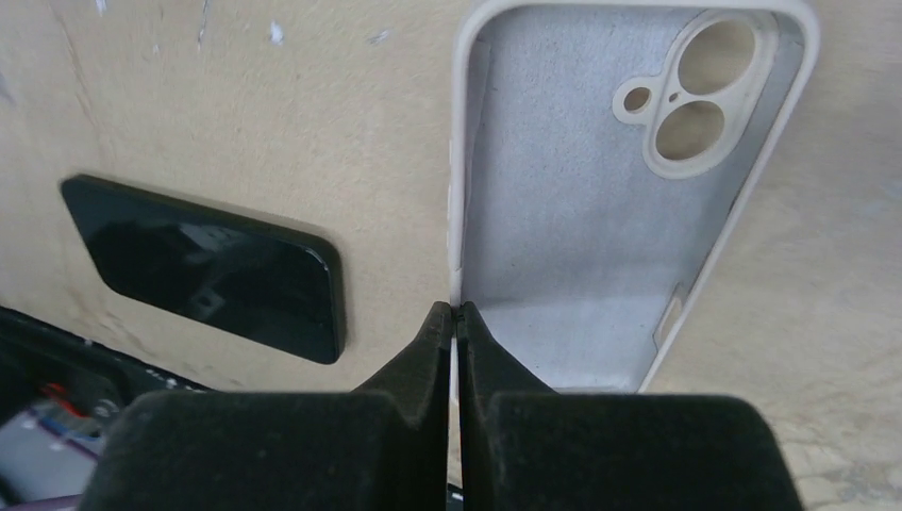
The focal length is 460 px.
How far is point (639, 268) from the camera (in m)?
0.157
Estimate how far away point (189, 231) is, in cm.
20.7
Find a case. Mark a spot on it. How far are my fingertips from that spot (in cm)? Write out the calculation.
Where the fingertips would meet: at (454, 310), depth ~ 15.0 cm
Case: at (593, 220), depth ~ 15.1 cm
Forward = object depth - fingertip depth = 15.1 - 15.0 = 0.1 cm
Right of the fingertips ~ 4.5 cm
Down from the fingertips ~ -2.9 cm
Straight-line distance = sqrt(forward**2 + right**2 + down**2) = sqrt(0.1**2 + 4.5**2 + (-2.9)**2) = 5.4 cm
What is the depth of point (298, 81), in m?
0.156
